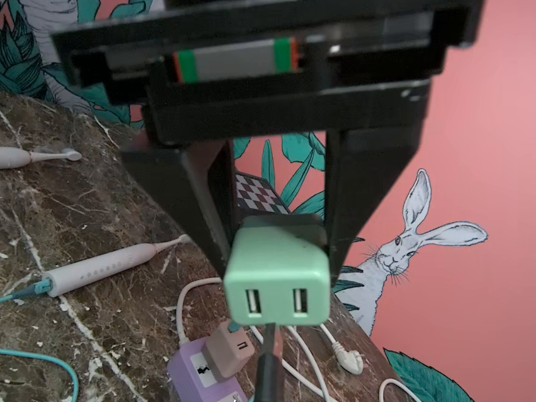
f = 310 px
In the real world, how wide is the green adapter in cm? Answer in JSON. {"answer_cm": 3.6}
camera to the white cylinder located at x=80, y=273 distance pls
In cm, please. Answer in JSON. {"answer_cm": 31.2}
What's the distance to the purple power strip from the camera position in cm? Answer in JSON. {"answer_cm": 29.4}
